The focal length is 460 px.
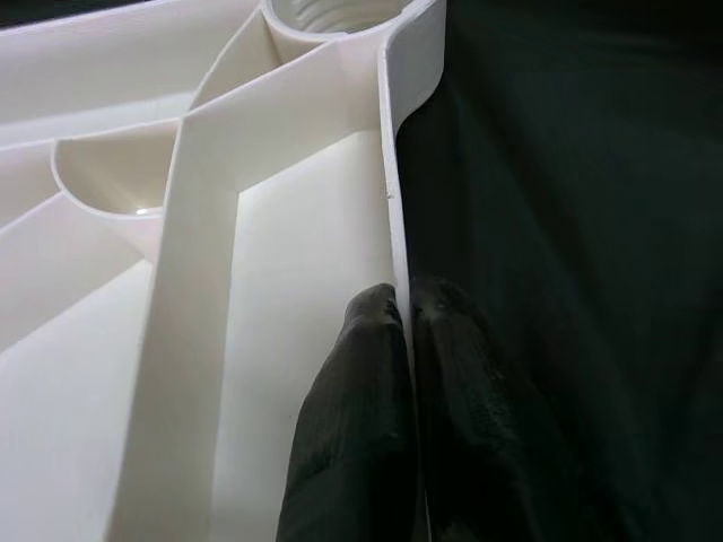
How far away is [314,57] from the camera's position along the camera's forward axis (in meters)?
0.122

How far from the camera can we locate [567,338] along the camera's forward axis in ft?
0.343

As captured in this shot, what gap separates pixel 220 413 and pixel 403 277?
0.065 m

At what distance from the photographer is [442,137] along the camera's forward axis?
14.2 centimetres

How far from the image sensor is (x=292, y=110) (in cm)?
13.7

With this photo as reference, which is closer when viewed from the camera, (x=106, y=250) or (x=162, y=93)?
(x=106, y=250)

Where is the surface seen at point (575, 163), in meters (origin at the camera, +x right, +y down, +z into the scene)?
(0.059, -0.030, 0.129)

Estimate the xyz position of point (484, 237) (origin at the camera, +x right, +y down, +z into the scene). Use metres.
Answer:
(0.032, -0.009, 0.122)

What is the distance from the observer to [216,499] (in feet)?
0.359

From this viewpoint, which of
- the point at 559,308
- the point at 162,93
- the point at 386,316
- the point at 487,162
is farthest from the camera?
the point at 162,93

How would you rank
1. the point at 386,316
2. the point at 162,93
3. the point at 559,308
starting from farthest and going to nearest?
1. the point at 162,93
2. the point at 559,308
3. the point at 386,316

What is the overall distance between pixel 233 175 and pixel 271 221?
1.9cm

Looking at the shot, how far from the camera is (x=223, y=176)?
143 mm

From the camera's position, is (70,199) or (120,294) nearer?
(70,199)

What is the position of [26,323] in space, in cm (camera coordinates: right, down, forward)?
(-10.4, 1.6, 14.0)

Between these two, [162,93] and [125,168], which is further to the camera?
[162,93]

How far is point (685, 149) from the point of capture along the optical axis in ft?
0.403

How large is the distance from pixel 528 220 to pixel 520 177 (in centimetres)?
1.4

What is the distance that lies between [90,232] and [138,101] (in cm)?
7.2

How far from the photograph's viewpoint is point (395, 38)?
122 millimetres

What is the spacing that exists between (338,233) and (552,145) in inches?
2.66

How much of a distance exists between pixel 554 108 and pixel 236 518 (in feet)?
0.461

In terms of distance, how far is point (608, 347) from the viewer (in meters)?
0.102
